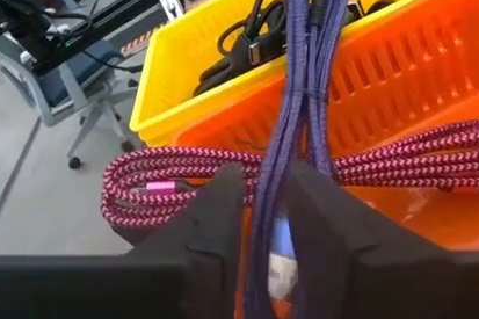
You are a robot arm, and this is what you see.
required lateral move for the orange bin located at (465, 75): right
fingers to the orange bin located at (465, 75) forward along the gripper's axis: 0.070m
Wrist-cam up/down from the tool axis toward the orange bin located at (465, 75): up
